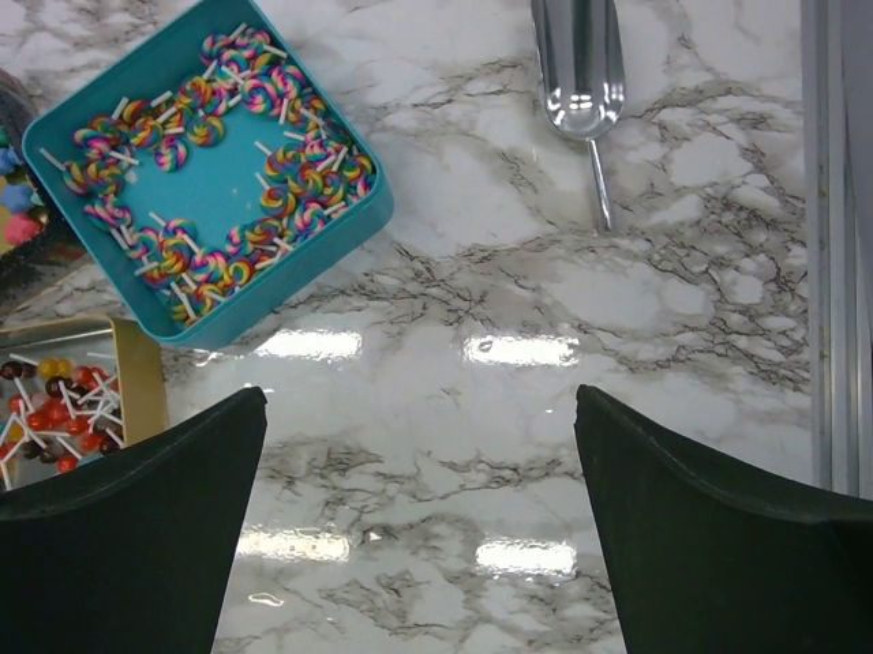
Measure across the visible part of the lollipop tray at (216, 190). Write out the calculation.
Real span: about 19.3 cm
Edges: (125, 57), (295, 292)
Span in the image = sqrt((295 - 125)^2 + (292 - 57)^2) = 290 px
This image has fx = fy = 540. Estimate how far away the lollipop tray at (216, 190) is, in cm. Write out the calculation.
Depth = focal length * real span / span in the image = 540 * 19.3 / 290 = 35.9 cm
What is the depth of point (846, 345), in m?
0.371
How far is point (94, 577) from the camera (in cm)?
7.7
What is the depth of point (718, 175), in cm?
38.6
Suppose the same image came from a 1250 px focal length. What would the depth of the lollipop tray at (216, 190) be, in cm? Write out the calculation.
Depth = focal length * real span / span in the image = 1250 * 19.3 / 290 = 83.2 cm
